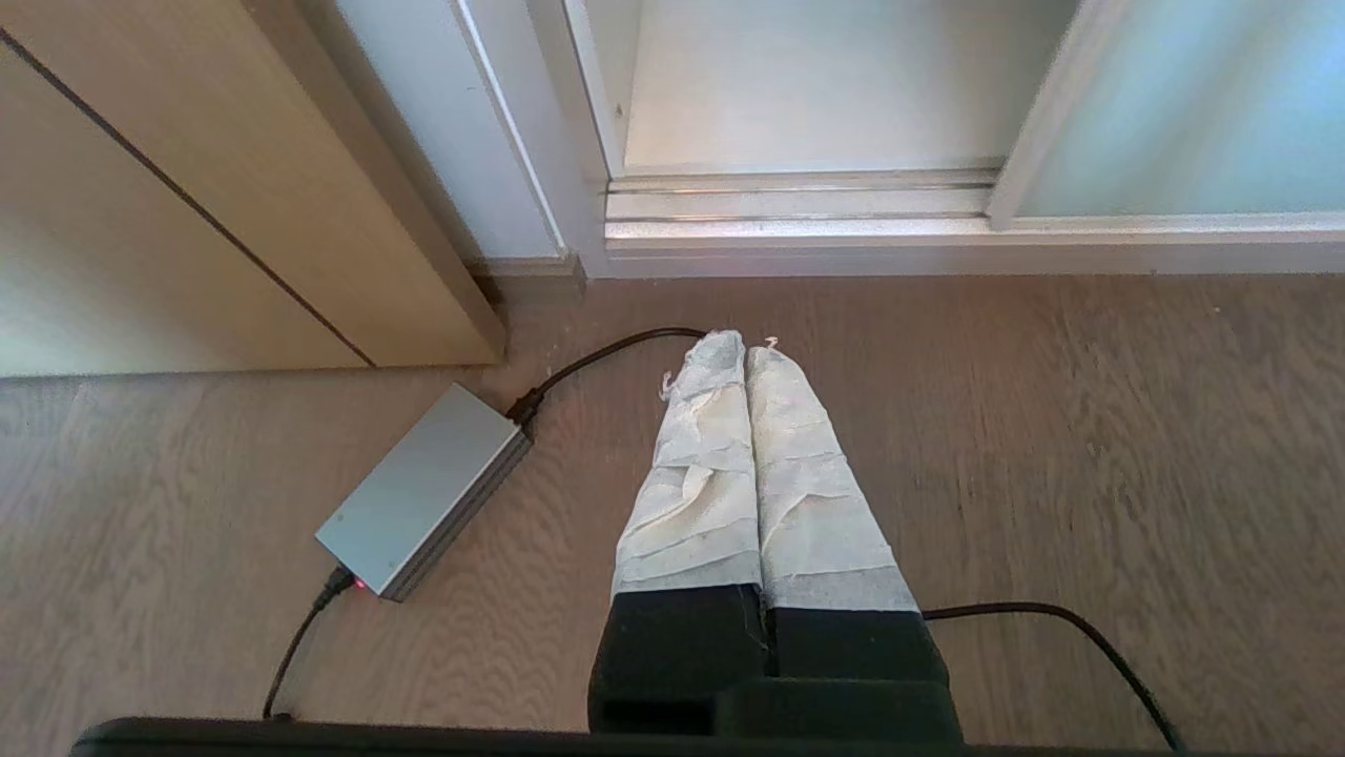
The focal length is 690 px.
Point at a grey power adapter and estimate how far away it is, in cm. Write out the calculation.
Position in the image: (422, 492)
Endpoints: (353, 573), (496, 412)
Size in pixels = √((496 − 353)² + (573 − 412)²) = 215 px
Physical size ≈ 20.5 cm
Distance from the camera = focal length × physical size ÷ size in pixels = 690 × 20.5 ÷ 215 = 65.8 cm
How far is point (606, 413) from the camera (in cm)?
77.6
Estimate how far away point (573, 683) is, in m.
0.65
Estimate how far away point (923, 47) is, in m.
0.88
